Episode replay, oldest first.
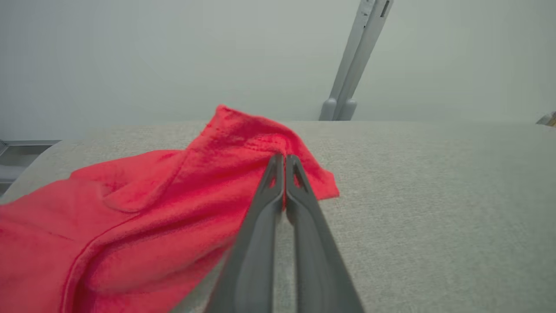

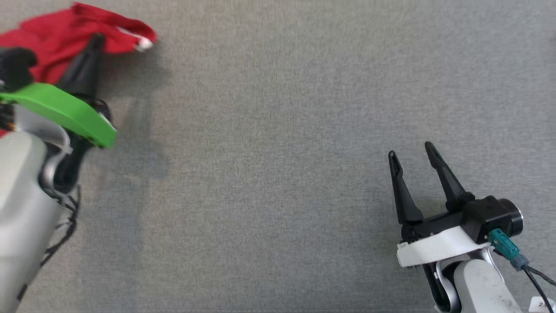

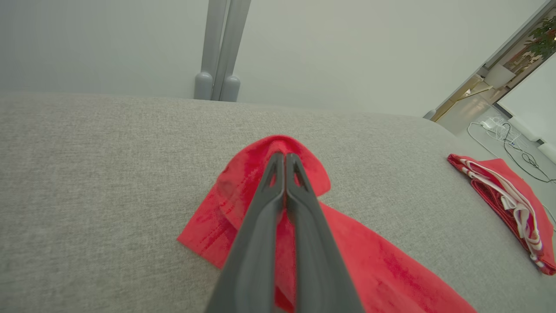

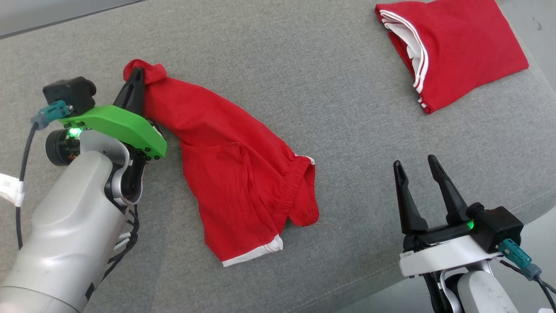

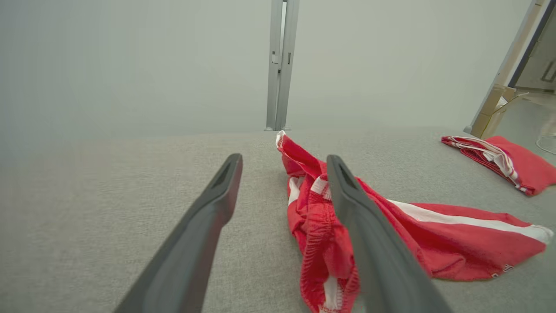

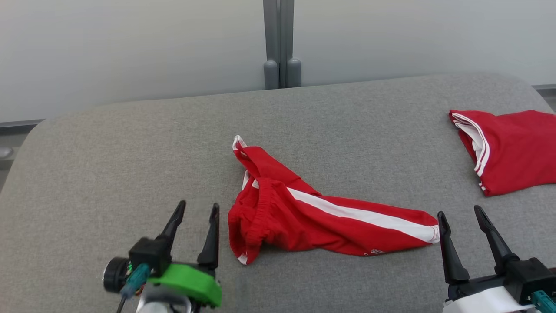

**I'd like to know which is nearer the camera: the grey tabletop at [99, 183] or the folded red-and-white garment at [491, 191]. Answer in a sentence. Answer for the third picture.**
The nearer to the camera, of the grey tabletop at [99, 183] and the folded red-and-white garment at [491, 191], is the grey tabletop.

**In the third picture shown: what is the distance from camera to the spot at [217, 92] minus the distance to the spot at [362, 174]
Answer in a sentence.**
The spot at [217, 92] is farther from the camera than the spot at [362, 174] by 29.6cm.

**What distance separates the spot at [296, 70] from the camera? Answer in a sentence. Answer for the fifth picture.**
Relative to the camera, the spot at [296, 70] sits at a depth of 70.4cm.

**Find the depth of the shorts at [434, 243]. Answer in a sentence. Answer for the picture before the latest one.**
Relative to the camera, the shorts at [434, 243] sits at a depth of 20.8cm.

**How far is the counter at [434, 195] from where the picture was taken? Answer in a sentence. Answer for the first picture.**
Relative to the camera, the counter at [434, 195] sits at a depth of 26.0cm.

